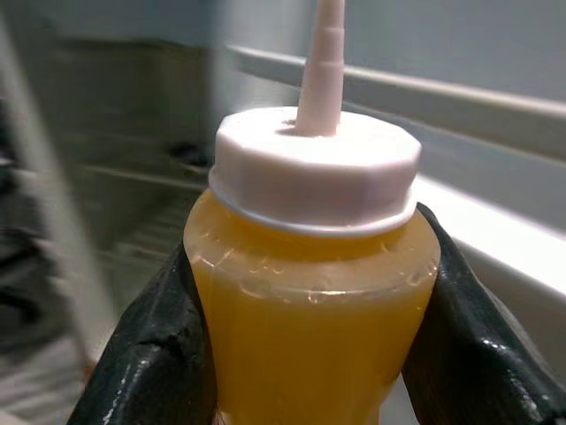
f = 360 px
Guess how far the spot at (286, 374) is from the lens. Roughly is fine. ~6 cm
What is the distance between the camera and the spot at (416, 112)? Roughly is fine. ~12 cm
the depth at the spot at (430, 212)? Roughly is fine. ~8 cm
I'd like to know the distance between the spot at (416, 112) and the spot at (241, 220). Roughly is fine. ~8 cm
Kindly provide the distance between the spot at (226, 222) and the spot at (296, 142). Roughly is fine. ~2 cm
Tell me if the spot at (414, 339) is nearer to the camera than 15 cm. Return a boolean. true
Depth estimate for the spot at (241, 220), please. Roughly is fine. ~6 cm
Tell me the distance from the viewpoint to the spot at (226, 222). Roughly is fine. ~6 cm
